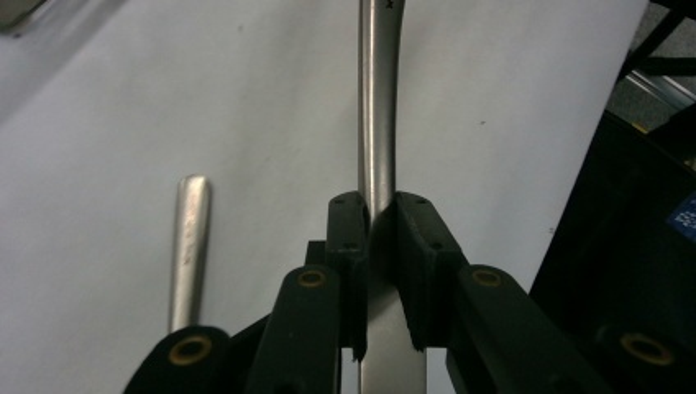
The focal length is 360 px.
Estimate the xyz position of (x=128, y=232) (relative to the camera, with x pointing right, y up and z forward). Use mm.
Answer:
(-91, -14, 147)

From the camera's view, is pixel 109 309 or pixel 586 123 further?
pixel 586 123

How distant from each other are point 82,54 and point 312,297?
16.8cm

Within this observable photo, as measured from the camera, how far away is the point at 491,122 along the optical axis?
0.633 ft

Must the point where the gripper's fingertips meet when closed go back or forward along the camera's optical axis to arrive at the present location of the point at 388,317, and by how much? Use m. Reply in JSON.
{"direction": "back", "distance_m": 0.027}

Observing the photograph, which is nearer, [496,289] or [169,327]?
[496,289]

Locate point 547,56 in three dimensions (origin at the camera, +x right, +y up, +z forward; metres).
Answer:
(0.119, 0.084, 0.210)

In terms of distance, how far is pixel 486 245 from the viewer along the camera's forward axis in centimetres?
17.8

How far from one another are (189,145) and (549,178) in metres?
0.184

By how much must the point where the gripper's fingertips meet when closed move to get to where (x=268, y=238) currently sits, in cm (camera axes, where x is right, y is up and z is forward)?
(-4.5, -1.1, 4.4)

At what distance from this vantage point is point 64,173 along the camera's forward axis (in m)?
0.146

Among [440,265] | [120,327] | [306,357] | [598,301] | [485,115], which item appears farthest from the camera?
[598,301]

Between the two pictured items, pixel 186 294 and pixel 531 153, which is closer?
pixel 186 294

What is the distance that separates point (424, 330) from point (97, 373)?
13.4 cm

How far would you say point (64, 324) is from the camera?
0.136 m

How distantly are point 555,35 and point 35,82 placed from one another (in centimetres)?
27.2

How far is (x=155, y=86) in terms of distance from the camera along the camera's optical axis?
0.527 feet

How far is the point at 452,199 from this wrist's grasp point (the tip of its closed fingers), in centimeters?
7.9

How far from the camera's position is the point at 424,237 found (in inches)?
2.97

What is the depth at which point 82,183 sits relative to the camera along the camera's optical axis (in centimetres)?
14.7

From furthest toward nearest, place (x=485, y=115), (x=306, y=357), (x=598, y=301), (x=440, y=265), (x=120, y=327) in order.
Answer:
(x=598, y=301) > (x=485, y=115) > (x=120, y=327) > (x=440, y=265) > (x=306, y=357)

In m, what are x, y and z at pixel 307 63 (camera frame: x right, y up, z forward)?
(-0.020, 0.067, 0.178)

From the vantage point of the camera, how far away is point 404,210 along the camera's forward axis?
0.085 metres

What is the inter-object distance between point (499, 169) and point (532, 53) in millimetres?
79

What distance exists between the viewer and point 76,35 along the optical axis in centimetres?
15.8

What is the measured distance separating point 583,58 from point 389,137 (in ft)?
0.639

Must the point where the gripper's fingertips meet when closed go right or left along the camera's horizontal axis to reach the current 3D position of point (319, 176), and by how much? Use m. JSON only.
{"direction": "left", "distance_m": 0.023}
